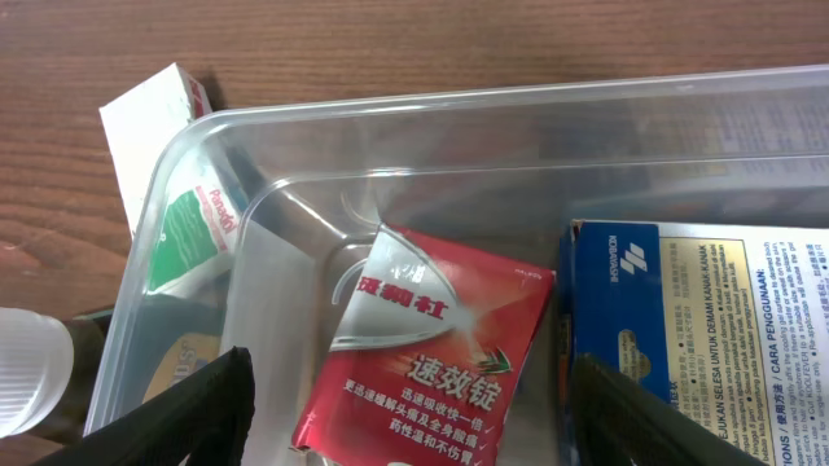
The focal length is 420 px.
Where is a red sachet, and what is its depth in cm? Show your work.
Location: (426, 350)
Edges: (337, 332), (515, 390)
Span in pixels = sqrt((515 - 337)^2 + (390 - 332)^2) = 187 px
True span: about 6.3 cm
Depth = focal length * true span / span in pixels = 420 * 6.3 / 187 = 14.1 cm
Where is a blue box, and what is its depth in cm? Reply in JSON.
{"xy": [688, 324], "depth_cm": 14.0}
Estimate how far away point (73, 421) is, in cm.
10.9
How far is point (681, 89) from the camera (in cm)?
9.9
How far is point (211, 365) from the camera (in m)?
0.081
